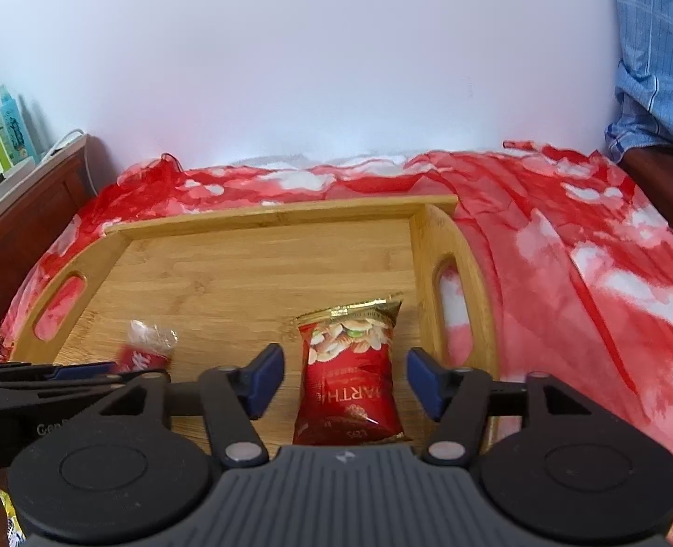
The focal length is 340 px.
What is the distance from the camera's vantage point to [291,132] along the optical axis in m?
0.524

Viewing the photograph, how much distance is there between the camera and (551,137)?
461 millimetres

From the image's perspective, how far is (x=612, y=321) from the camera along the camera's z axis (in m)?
0.186

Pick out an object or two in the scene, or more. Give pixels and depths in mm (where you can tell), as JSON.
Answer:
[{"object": "blue checked shirt", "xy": [668, 63]}, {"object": "biscuit packet", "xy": [145, 348], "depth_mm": 212}, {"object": "red nut bag", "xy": [348, 376], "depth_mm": 145}, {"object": "tray", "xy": [267, 268], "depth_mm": 269}]

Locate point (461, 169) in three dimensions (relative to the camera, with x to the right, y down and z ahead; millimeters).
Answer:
(150, -125, 387)

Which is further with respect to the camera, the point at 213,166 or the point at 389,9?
the point at 213,166

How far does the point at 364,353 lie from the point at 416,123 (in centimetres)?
44.3

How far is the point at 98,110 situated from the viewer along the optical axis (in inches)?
19.66

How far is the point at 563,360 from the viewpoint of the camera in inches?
6.95

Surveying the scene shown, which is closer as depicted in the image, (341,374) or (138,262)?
(341,374)

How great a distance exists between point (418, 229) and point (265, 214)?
0.444 ft

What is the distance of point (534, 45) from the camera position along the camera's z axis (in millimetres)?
370

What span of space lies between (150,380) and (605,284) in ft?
0.965

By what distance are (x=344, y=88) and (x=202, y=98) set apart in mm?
233

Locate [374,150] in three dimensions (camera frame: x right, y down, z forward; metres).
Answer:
(0.060, -0.195, 0.529)

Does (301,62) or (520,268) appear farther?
(301,62)

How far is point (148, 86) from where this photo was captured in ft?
1.558

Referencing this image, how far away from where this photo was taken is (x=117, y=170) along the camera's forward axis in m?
0.588
